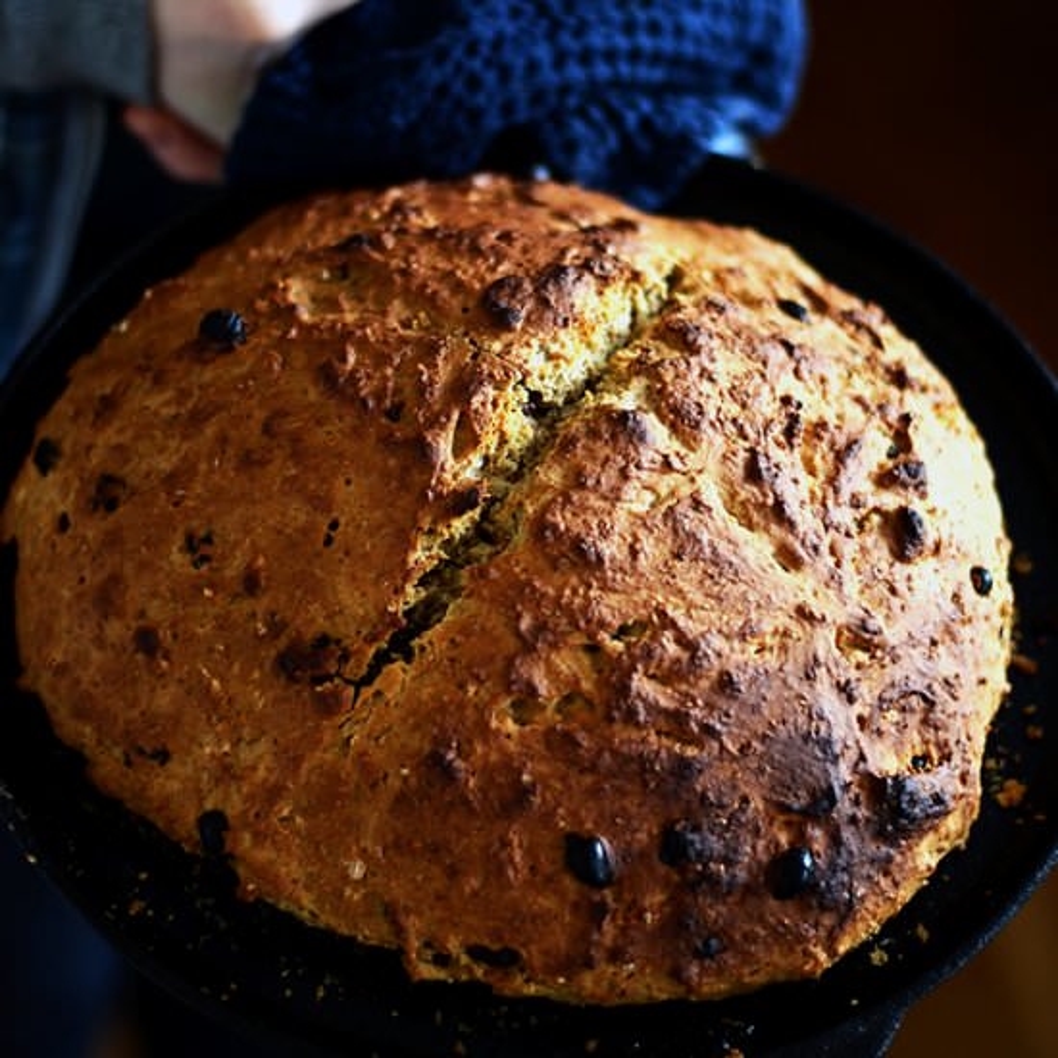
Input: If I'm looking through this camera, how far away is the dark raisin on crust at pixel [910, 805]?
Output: The distance from the camera to the dark raisin on crust at pixel [910, 805] is 44.2 cm.
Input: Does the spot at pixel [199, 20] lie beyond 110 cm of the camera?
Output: no
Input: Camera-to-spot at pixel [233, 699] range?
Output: Judging by eye, the spot at pixel [233, 699] is 44.0 cm from the camera.
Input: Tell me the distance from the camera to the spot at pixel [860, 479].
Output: The spot at pixel [860, 479] has a depth from the camera of 45.9 cm.
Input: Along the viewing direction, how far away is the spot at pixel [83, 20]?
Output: The z-distance from the camera to the spot at pixel [83, 20] is 52.3 cm.
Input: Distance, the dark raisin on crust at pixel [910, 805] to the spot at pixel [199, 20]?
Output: Taking depth into account, the dark raisin on crust at pixel [910, 805] and the spot at pixel [199, 20] are 25.7 cm apart.
